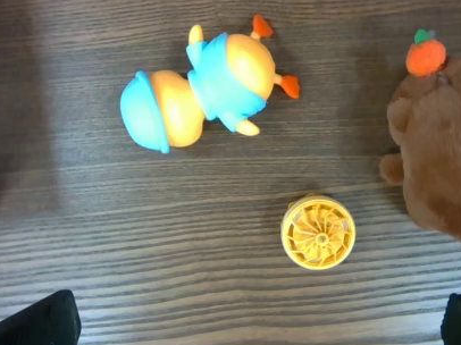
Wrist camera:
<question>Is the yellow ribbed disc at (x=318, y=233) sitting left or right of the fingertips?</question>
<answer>right</answer>
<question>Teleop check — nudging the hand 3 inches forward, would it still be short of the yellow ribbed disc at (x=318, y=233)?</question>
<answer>yes</answer>
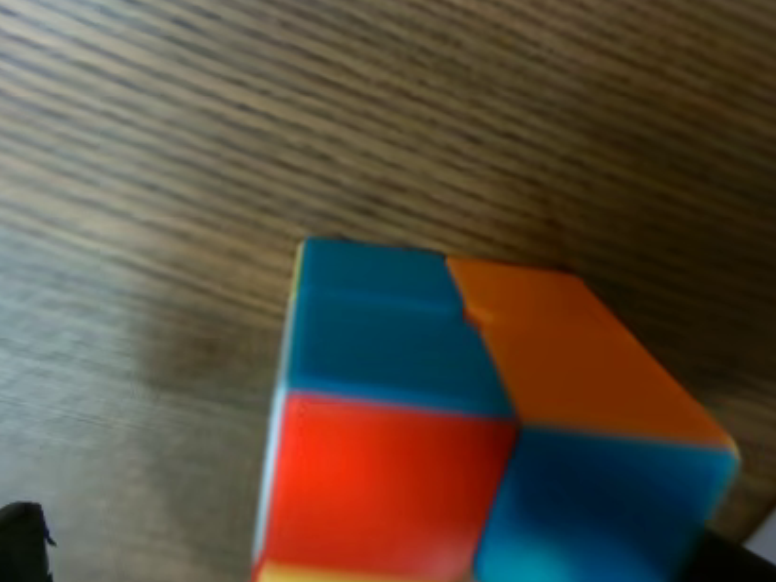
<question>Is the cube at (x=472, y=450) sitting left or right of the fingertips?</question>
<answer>right</answer>
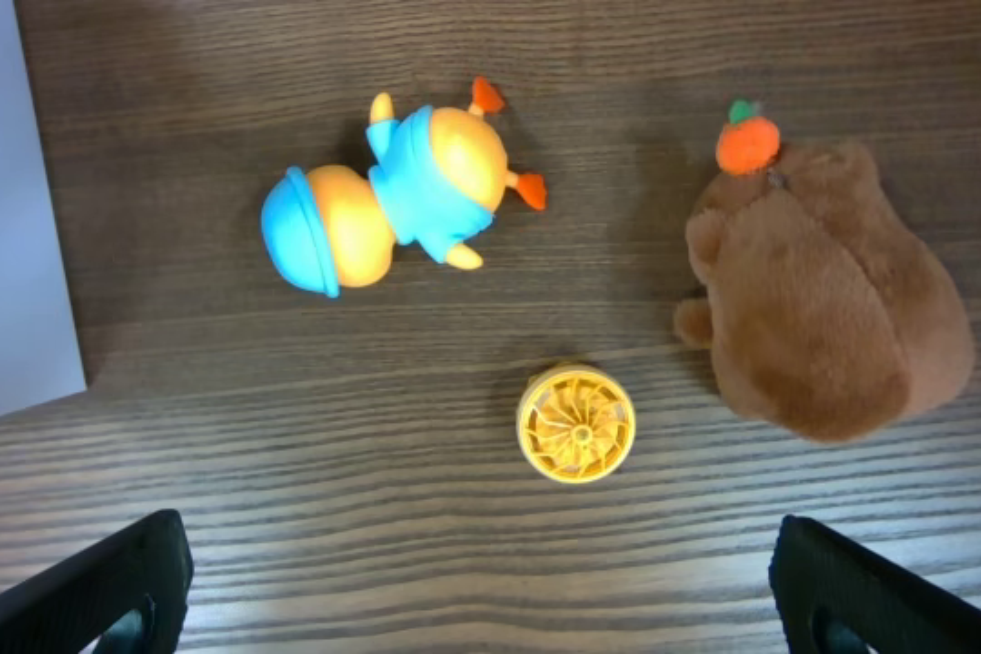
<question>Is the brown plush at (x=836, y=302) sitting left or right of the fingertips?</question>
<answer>right</answer>
